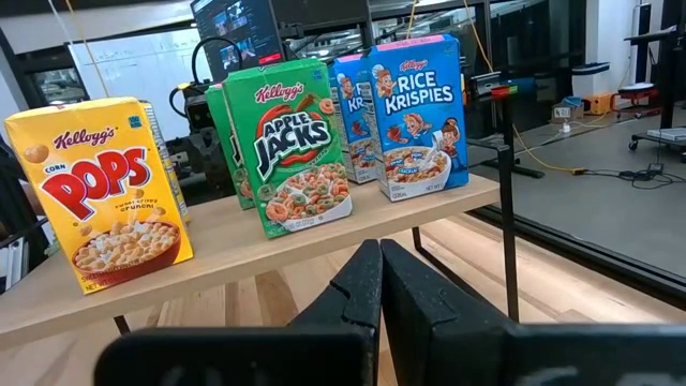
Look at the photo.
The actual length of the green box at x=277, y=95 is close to 0.13 m.
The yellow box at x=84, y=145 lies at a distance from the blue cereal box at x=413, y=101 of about 0.24 m.
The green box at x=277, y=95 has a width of 0.08 m.
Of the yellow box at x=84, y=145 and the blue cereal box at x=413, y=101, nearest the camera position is the yellow box.
